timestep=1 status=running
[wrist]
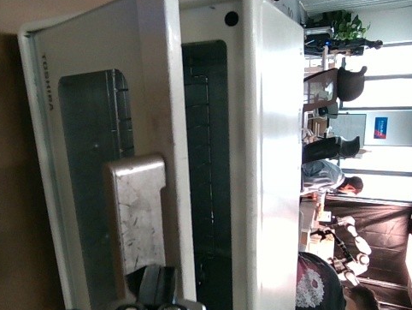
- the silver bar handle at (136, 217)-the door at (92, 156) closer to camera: The silver bar handle.
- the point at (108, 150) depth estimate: 26.2 cm.
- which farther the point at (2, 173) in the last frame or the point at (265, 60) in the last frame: The point at (2, 173) in the last frame.
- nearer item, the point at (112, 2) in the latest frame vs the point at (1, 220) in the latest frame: The point at (112, 2) in the latest frame.
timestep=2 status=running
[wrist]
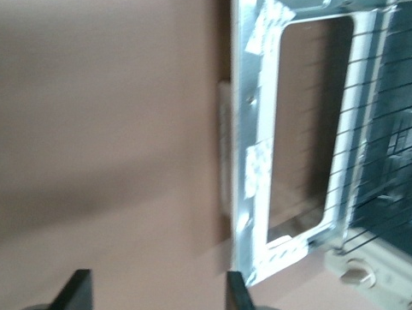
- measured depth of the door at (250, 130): 27.3 cm.
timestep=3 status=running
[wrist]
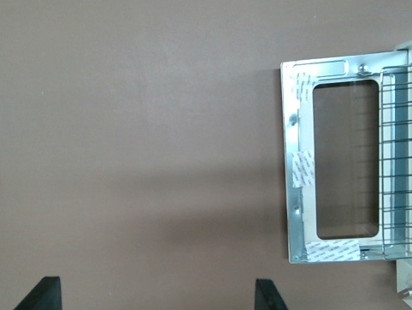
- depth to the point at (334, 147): 51.1 cm.
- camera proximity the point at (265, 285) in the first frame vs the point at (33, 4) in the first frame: The point at (265, 285) in the first frame.
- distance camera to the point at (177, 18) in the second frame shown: 24.3 cm.
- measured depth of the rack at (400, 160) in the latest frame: 47.3 cm.
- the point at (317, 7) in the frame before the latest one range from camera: 26.2 cm.
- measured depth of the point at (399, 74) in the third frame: 45.8 cm.
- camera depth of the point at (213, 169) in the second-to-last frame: 31.7 cm.
